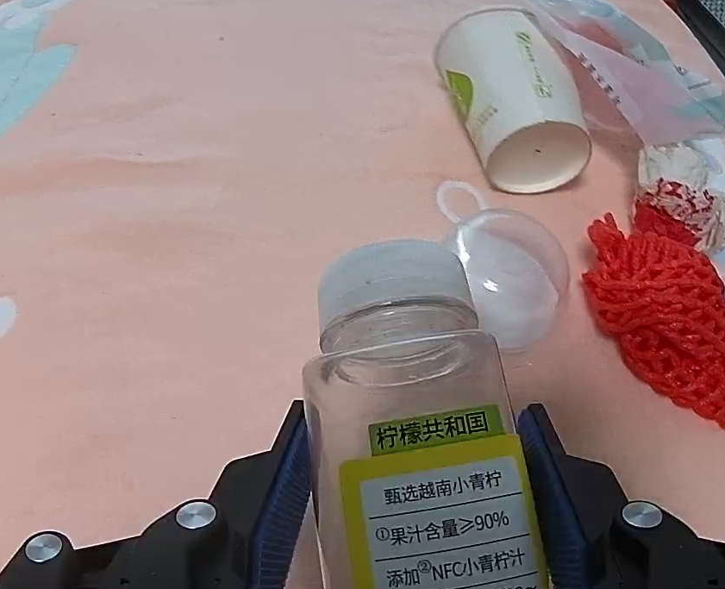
<question>Could you work out the distance between pixel <597, 34> and pixel <603, 231>, in inches? Roughly is fine. Answer in JSON.</question>
<answer>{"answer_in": 4}</answer>
<question>is the camera less than 4 inches away from pixel <597, 34>
Answer in JSON.</question>
<answer>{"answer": false}</answer>
<question>What distance is there between pixel <103, 285> and pixel <462, 362>, in inches? Roughly is fine. Answer in JSON.</question>
<answer>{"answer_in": 7}</answer>
